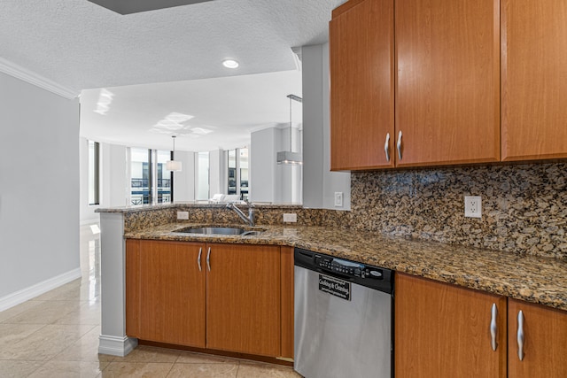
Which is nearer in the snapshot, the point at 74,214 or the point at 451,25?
the point at 451,25

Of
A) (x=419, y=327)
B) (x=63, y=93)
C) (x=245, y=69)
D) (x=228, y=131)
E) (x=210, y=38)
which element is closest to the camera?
(x=419, y=327)

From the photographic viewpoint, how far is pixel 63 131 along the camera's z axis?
365 cm

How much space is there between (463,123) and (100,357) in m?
2.72

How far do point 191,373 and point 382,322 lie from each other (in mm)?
1329

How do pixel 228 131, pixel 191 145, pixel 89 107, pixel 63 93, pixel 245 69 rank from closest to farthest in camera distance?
pixel 245 69 → pixel 63 93 → pixel 89 107 → pixel 228 131 → pixel 191 145

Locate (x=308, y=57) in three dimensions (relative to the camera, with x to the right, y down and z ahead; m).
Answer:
(0.22, -1.13, 2.51)

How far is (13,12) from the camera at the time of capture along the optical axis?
81.3 inches

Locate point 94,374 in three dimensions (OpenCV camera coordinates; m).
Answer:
(-1.22, 1.20, 1.88)

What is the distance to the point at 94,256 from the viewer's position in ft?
16.1

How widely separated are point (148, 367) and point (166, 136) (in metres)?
7.28

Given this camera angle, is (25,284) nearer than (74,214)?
Yes

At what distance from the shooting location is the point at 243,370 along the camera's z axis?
1.93 meters

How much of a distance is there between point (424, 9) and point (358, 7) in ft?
1.40

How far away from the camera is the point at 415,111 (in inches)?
58.7

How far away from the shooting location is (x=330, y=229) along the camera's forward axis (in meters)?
2.23

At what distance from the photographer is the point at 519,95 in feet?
3.89

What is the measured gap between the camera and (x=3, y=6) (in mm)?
1997

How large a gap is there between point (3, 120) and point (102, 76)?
1.02 metres

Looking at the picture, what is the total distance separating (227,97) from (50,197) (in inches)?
111

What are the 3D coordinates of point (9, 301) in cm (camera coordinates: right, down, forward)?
(-274, 112, 291)

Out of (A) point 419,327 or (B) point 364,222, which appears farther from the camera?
(B) point 364,222

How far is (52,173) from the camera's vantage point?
3.49 m
